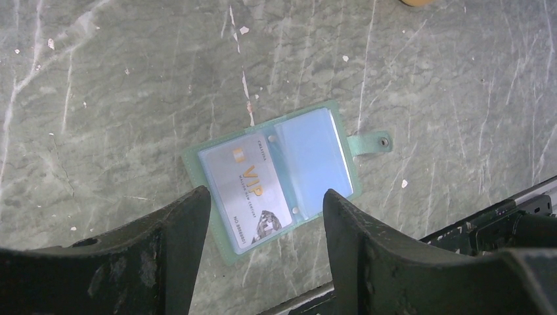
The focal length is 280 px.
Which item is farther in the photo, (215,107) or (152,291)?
(215,107)

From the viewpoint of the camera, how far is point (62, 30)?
0.653 feet

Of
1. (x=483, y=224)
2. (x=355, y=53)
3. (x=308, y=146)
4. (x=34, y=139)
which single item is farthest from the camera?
(x=483, y=224)

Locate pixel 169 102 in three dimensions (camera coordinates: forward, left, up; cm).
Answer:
(22.8, 8.7, 4.6)

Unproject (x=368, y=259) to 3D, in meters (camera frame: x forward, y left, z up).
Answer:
(0.076, -0.024, -0.027)

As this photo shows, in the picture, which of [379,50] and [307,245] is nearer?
[307,245]

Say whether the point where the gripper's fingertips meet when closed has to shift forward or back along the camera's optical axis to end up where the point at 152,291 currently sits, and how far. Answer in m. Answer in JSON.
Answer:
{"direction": "back", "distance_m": 0.069}

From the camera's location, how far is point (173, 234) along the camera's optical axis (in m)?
0.095

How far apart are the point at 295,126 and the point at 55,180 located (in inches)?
7.43

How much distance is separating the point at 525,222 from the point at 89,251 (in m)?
0.516

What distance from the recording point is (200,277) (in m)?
0.237

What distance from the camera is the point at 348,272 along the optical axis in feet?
0.315

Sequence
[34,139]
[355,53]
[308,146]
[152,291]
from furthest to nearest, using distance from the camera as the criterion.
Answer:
[355,53]
[308,146]
[34,139]
[152,291]

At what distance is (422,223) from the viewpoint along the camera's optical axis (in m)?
0.346

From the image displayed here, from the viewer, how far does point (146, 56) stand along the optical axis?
0.221 m

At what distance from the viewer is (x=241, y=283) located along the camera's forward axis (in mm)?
251

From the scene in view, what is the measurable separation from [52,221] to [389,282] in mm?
226

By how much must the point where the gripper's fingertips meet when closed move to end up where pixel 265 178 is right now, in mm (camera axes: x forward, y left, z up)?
(100, 5, 0)

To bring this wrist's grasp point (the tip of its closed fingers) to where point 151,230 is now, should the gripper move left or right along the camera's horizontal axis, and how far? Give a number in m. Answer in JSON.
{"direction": "left", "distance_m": 0.032}

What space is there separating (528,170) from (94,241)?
0.582 m

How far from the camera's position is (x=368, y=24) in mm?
315

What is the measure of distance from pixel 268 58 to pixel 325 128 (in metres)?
0.086

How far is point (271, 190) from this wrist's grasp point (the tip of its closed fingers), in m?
0.104

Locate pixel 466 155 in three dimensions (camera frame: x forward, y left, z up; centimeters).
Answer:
(38.2, -25.6, 0.5)

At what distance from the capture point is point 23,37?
7.49 inches

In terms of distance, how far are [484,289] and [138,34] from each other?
0.834ft
